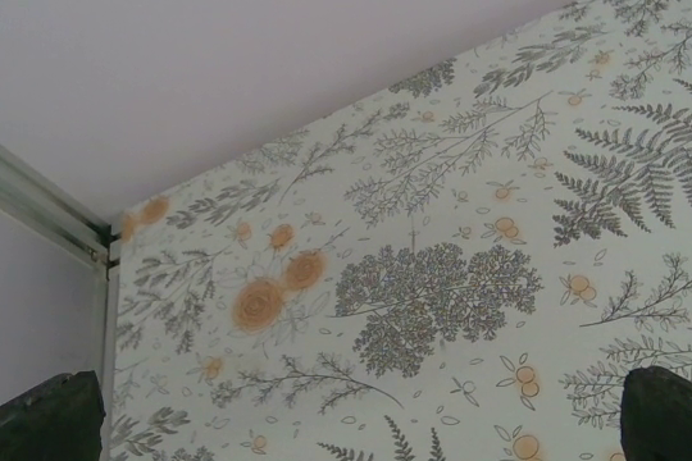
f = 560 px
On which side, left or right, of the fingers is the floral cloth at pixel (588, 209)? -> right
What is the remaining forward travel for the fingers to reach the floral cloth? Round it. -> about 0.23m
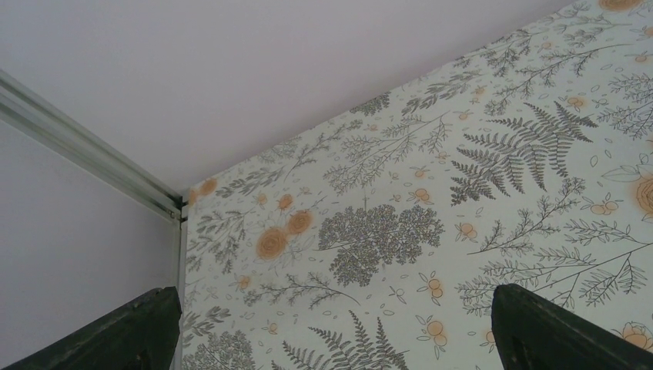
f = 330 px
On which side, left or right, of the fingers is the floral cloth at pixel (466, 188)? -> right
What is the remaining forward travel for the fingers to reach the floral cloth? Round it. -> about 0.23m
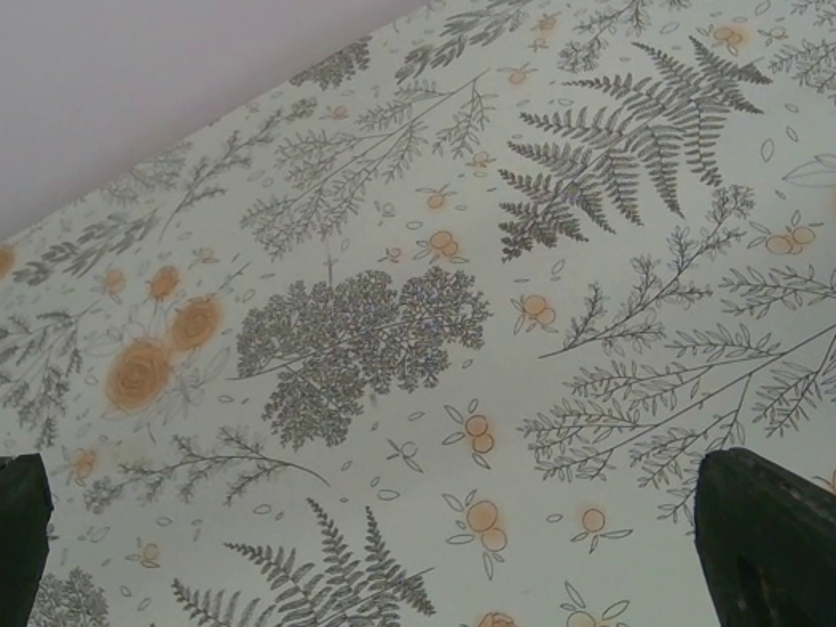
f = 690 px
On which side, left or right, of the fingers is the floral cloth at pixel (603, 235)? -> right
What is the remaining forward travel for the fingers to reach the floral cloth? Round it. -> about 0.22m
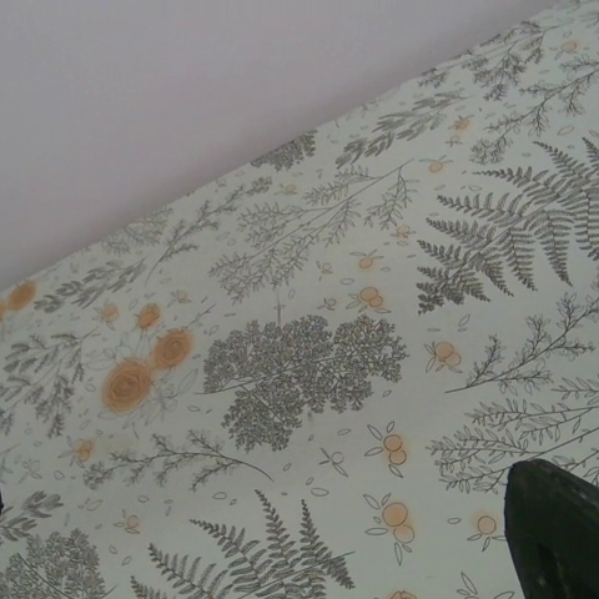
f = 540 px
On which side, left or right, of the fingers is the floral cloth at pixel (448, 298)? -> right
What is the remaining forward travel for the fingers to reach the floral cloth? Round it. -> about 0.22m
